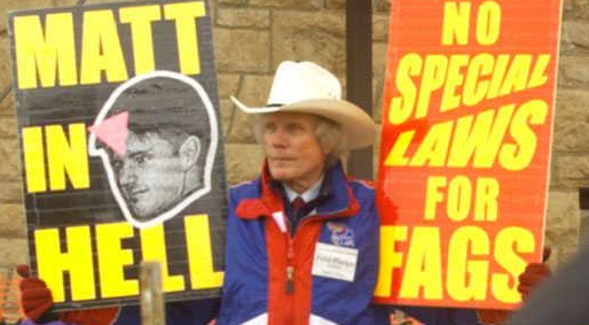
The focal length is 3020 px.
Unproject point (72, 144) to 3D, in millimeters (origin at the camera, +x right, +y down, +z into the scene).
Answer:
(-591, -49, 8038)

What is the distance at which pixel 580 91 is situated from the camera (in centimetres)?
1586

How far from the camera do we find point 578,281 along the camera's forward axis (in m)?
2.15

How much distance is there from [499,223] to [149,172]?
95 centimetres

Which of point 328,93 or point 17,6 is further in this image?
point 17,6

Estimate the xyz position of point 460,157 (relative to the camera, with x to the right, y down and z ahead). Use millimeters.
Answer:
(453, -13, 8259)

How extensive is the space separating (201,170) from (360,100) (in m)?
5.09

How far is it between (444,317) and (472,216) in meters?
0.29

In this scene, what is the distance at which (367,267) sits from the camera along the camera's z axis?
777 cm

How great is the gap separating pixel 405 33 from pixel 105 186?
1.01 meters

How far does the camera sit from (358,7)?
43.3ft

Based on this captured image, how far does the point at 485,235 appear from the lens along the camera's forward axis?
8.16m

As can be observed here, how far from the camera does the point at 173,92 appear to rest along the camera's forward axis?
26.5 ft

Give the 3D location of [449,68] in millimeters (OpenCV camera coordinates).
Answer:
(431, -261, 8368)

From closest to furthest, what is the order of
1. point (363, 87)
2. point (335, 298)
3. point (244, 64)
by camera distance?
1. point (335, 298)
2. point (363, 87)
3. point (244, 64)

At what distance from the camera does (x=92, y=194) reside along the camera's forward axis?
8007 millimetres

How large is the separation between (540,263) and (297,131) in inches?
28.5

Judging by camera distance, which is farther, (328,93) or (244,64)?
(244,64)

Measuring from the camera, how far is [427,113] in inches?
327

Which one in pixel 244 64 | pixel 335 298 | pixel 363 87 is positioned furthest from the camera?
pixel 244 64

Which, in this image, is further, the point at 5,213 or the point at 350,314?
the point at 5,213

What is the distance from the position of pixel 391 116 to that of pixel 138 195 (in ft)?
2.54

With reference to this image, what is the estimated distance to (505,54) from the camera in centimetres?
831
